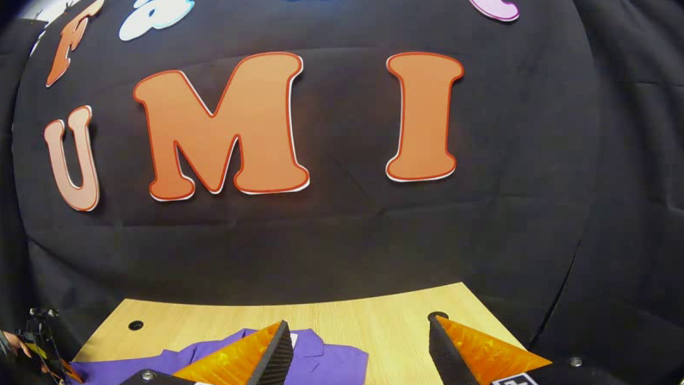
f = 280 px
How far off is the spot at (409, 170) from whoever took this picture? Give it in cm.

55.8 cm

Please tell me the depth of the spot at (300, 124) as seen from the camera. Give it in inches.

19.5 in

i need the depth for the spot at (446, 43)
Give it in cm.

45.9 cm

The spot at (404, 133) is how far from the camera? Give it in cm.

52.4 cm

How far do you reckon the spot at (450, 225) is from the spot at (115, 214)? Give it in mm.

849 mm

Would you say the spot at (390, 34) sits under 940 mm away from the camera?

Yes

